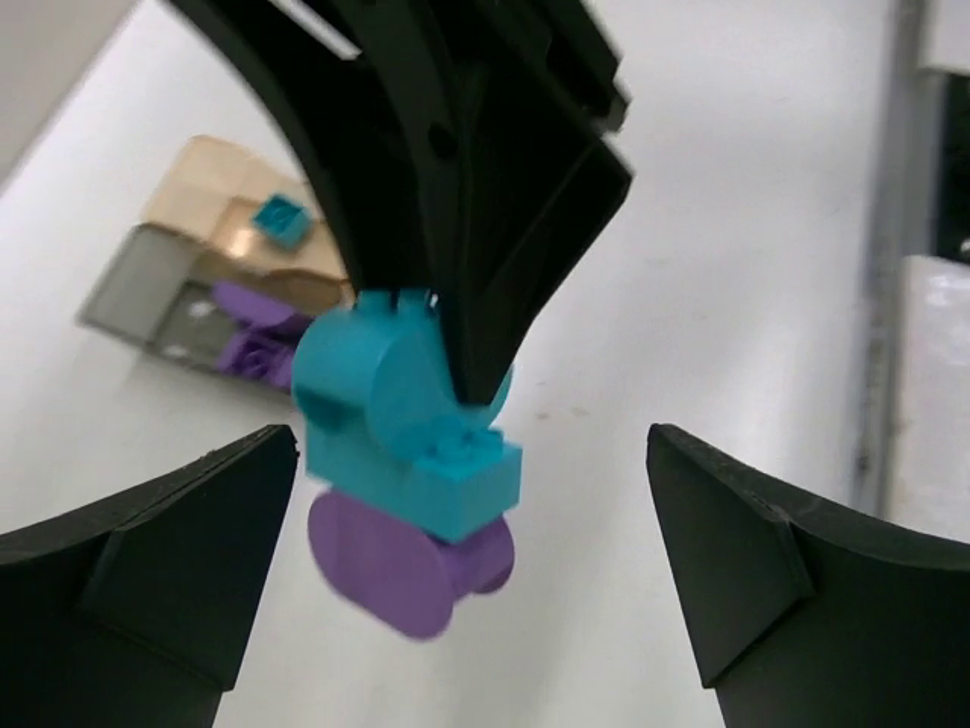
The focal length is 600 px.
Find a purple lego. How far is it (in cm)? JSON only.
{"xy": [409, 577], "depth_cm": 17.3}
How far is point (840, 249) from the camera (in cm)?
47.0
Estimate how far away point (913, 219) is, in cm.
47.4
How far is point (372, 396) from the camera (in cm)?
14.7
